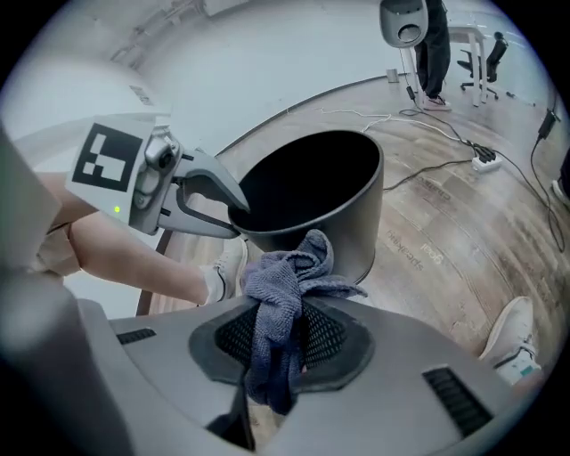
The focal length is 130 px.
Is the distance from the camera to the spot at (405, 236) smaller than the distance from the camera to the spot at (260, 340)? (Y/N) N
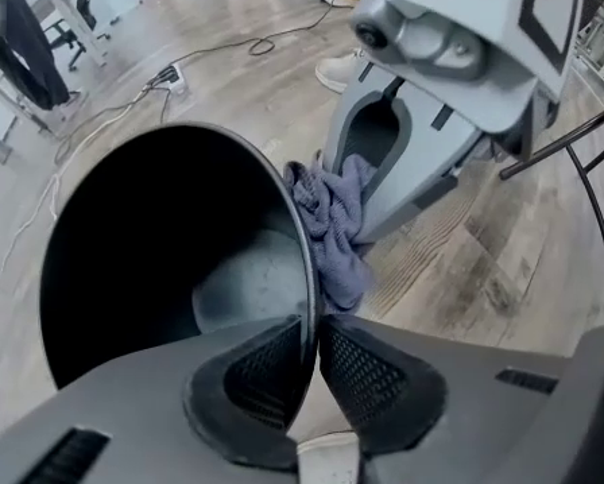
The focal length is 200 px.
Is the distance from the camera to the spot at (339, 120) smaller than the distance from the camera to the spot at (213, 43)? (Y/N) Y
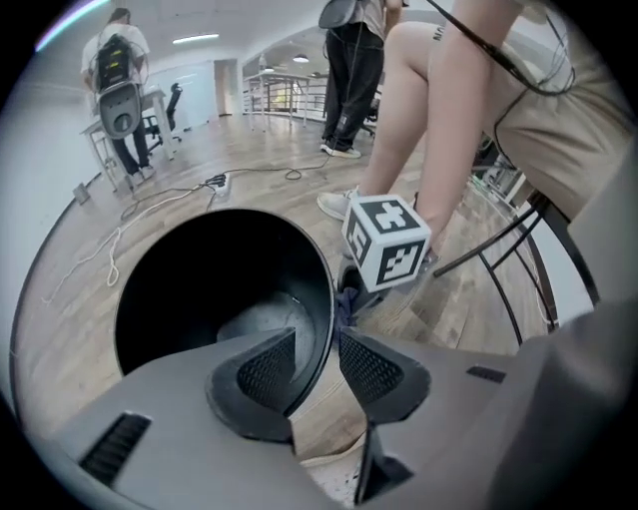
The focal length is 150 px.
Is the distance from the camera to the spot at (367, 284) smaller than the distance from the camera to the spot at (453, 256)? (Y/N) Y
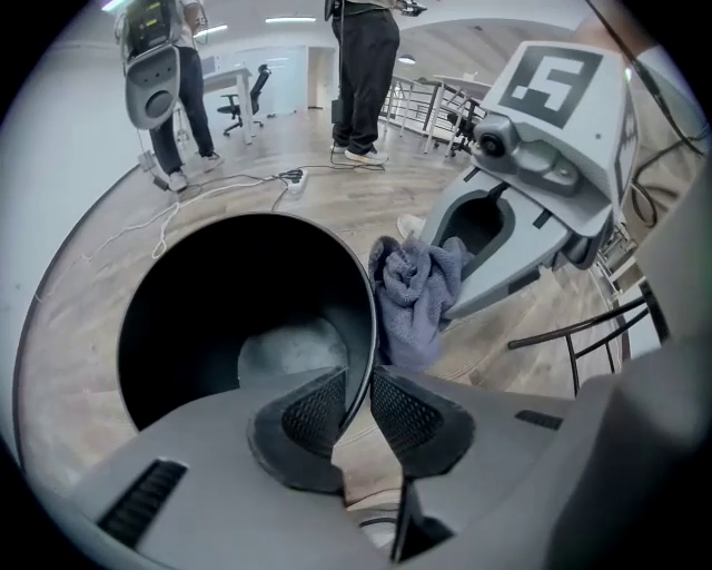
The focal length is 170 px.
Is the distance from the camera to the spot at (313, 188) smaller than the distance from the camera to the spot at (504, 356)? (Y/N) N
